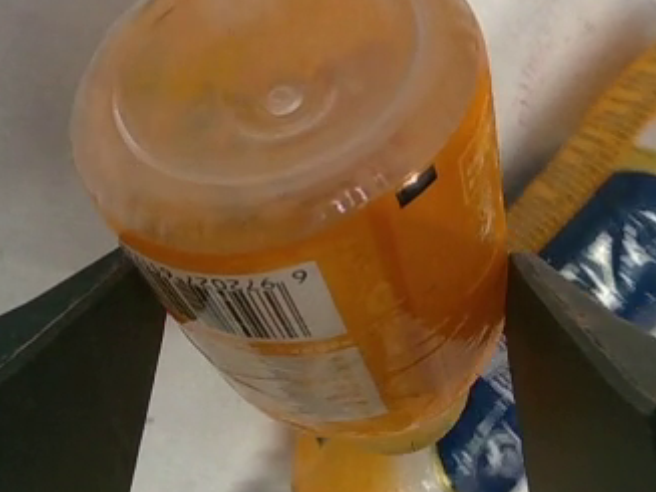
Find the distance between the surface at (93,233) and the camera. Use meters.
Approx. 0.187 m.
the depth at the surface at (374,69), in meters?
Approx. 0.108 m.
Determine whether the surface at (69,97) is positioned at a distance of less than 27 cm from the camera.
Yes.
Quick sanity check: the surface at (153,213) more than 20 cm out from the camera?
No.
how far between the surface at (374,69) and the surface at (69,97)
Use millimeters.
Approx. 86 mm.
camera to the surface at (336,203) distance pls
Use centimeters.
Approx. 9.9 cm.
